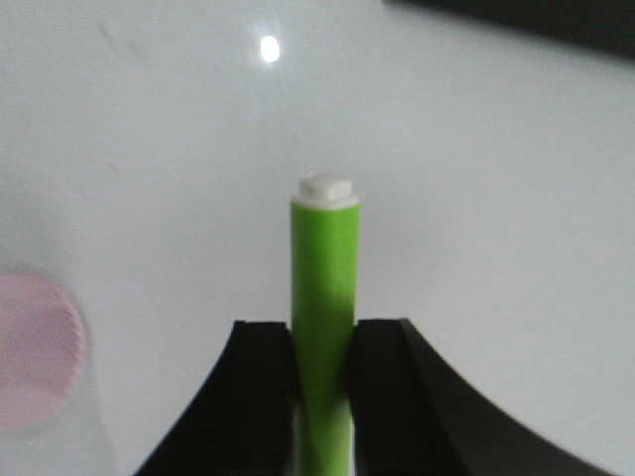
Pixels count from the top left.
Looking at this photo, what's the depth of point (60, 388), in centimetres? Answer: About 25.5 centimetres
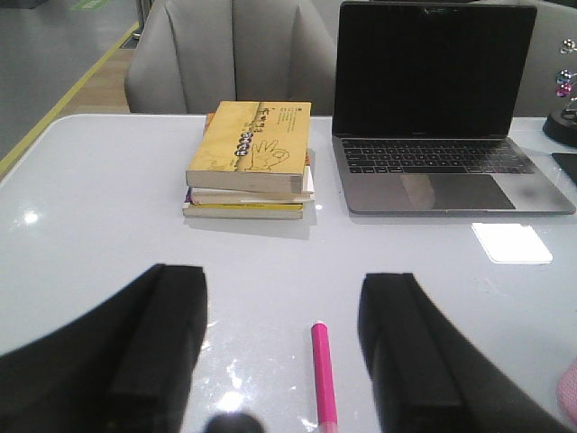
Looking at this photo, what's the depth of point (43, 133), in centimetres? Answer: About 73.3 centimetres
